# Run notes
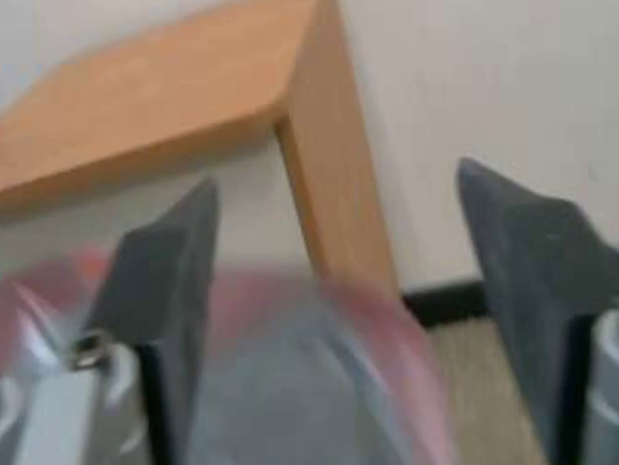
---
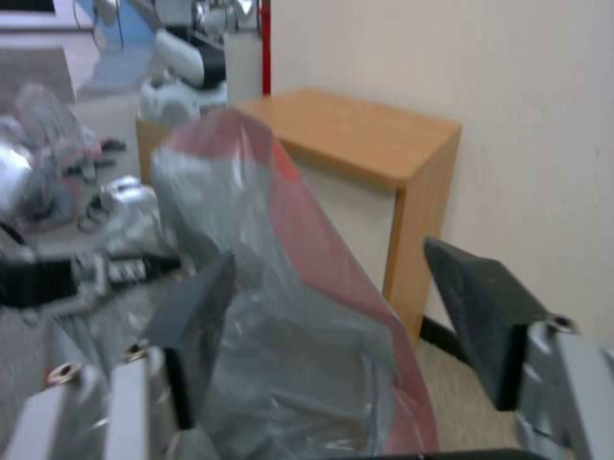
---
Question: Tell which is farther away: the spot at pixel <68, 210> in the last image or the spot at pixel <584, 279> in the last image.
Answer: spot at pixel <68, 210> in the last image

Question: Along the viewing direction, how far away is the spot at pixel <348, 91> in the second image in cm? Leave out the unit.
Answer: 76.9

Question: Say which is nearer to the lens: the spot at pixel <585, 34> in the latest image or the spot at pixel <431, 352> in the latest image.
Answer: spot at pixel <585, 34> in the latest image

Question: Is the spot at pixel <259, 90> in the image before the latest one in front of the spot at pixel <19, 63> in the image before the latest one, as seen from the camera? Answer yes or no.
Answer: yes

